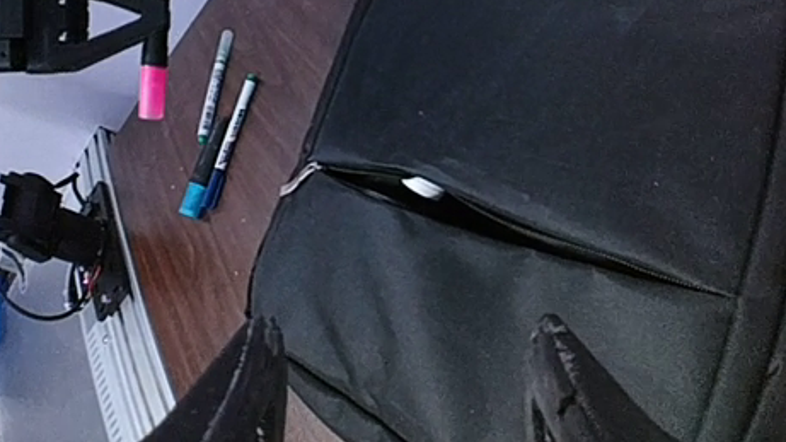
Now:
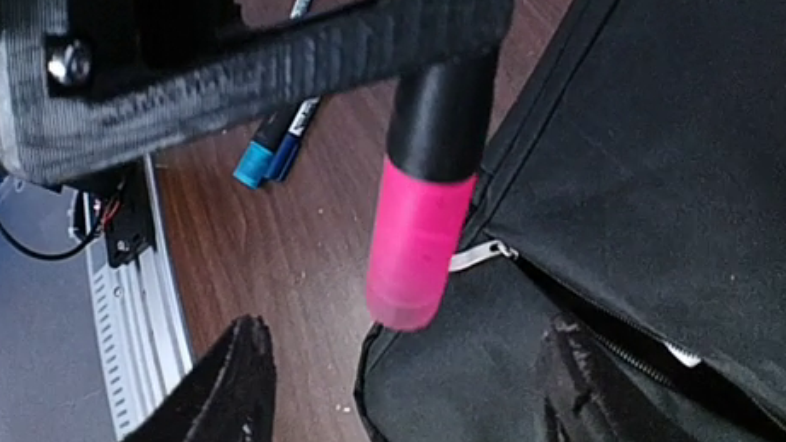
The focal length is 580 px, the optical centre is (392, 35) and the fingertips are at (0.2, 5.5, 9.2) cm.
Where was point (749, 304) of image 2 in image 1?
[431, 126]
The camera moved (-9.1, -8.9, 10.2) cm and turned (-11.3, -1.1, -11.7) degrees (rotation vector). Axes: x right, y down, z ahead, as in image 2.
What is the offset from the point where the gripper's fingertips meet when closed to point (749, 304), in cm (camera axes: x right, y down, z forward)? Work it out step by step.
Same point in image 1: (431, 126)
Lens distortion: too large to triangulate
Depth by eye: about 14.0 cm
Right of the camera: about 10.9 cm
Down from the camera: about 8.2 cm
From the fingertips = (right, down, depth) - fingertips = (10.9, 8.2, 14.0) - (0.2, 5.5, 9.2) = (10.7, 2.7, 4.8) cm
Would closing now pinch that exact spot? no
